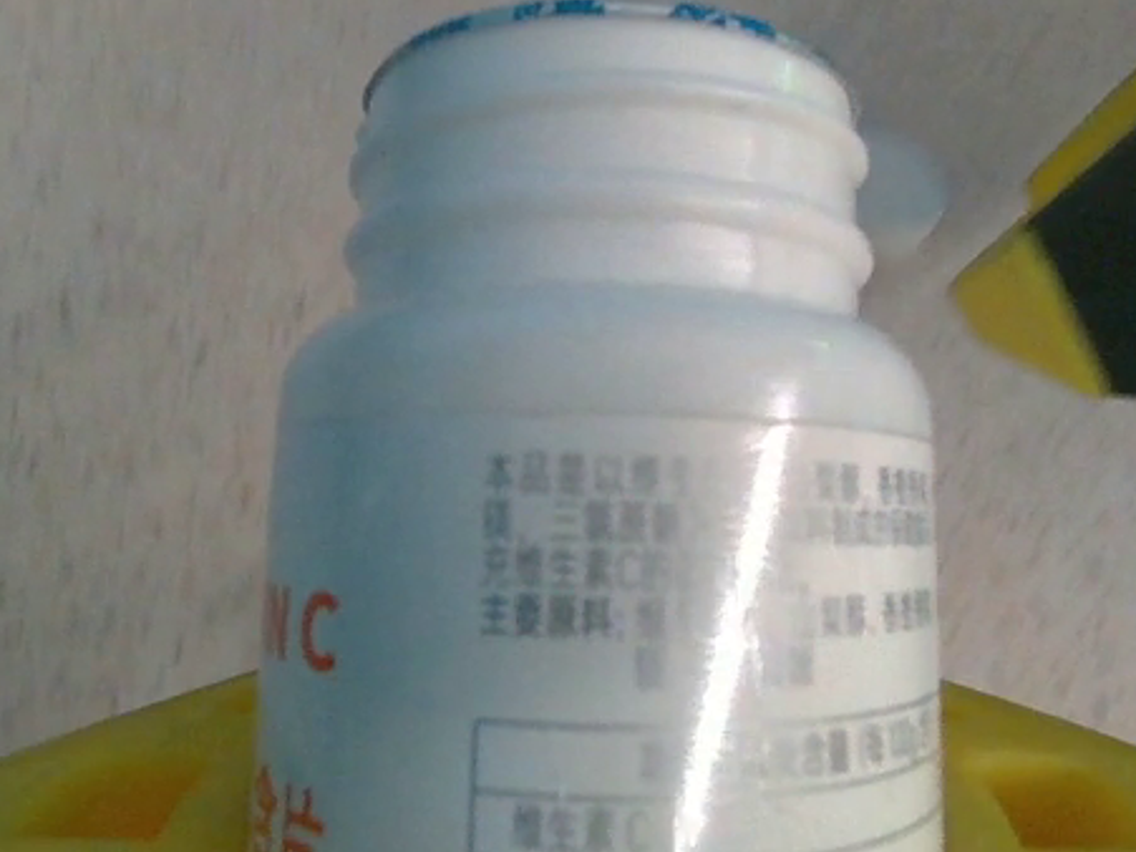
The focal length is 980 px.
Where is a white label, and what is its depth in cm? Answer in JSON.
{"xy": [600, 674], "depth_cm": 4.7}
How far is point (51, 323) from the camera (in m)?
0.26
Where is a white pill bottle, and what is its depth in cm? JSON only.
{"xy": [600, 618], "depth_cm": 4.8}
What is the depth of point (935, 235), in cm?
34.7
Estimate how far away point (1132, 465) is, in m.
0.32
